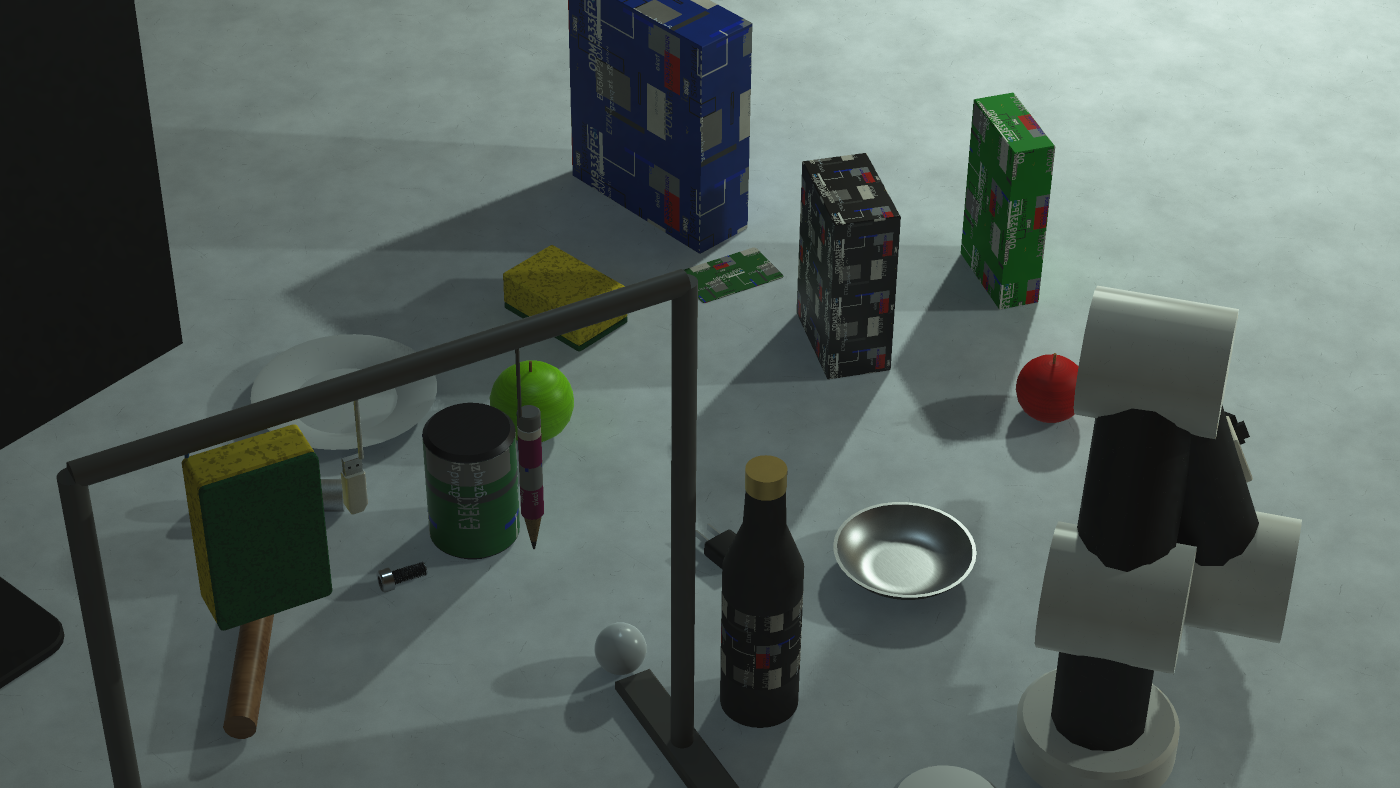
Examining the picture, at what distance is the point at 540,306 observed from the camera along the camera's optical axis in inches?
93.90

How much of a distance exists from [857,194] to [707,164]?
20.7cm

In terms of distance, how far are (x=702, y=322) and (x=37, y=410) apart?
0.628m

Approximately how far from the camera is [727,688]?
200.9cm

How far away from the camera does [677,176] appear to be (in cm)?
246.7

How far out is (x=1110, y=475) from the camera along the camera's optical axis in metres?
1.860

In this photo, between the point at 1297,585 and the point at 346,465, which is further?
the point at 1297,585

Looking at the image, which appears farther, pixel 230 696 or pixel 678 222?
pixel 678 222

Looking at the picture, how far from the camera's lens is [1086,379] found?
1.840 m

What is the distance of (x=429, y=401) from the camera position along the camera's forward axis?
229.7cm

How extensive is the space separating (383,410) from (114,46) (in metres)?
0.464

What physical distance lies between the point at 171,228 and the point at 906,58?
780 mm

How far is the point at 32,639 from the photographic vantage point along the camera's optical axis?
6.794ft

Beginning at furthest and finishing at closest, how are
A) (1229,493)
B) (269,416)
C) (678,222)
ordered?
(678,222) > (1229,493) > (269,416)

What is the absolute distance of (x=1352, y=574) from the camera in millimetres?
2157

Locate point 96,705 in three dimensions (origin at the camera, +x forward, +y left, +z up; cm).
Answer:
(203.0, 45.9, -23.7)

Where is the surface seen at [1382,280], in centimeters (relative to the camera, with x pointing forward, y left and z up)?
(247.2, -63.2, 10.5)

